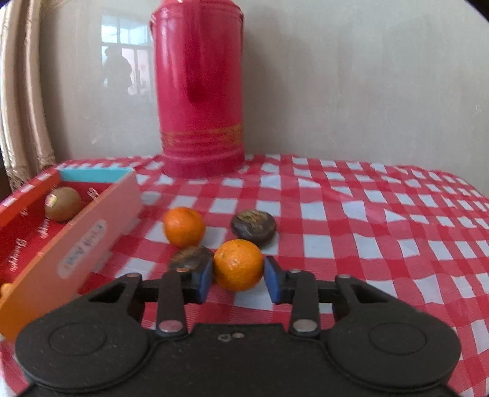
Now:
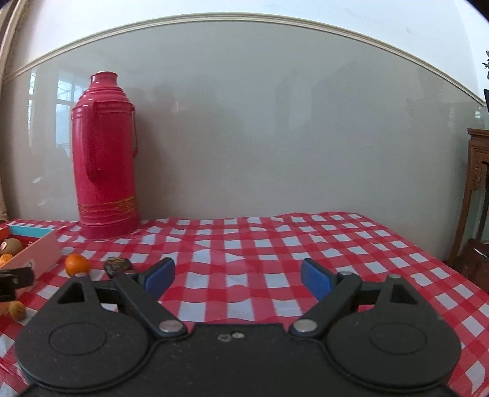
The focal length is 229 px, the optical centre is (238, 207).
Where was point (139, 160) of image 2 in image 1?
[241, 81]
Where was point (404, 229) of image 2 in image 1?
out of view
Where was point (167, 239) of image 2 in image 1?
[299, 182]
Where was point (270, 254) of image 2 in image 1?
[419, 214]
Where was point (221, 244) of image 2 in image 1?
[364, 195]
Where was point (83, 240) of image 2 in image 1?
[170, 180]
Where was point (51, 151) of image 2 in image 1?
[113, 75]
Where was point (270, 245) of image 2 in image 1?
[413, 202]
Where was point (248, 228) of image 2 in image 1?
[380, 177]
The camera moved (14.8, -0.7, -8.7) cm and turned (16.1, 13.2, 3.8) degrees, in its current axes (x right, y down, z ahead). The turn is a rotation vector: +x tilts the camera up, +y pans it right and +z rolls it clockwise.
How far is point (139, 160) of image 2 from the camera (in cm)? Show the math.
Match in image 1: (241, 81)
Lens distortion: too large to triangulate
Estimated depth: about 54.3 cm
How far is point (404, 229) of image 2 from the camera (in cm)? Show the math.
Match in image 1: out of view, so can't triangulate
Estimated depth: about 64.8 cm
